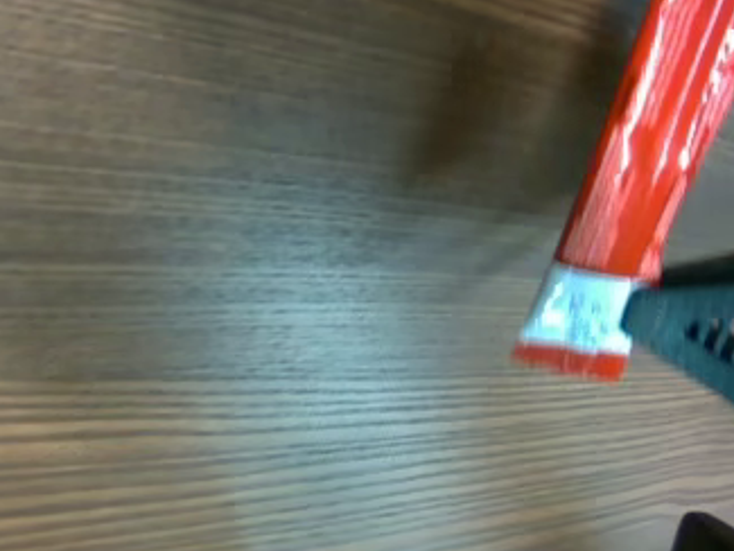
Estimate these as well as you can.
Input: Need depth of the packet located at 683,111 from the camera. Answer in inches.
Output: 7.1
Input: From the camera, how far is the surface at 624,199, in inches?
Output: 7.5
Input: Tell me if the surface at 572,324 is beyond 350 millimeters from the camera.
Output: no
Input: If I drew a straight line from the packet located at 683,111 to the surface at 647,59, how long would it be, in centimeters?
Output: 1.5
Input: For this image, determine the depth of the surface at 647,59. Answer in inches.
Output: 7.0
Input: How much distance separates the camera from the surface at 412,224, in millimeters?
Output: 221
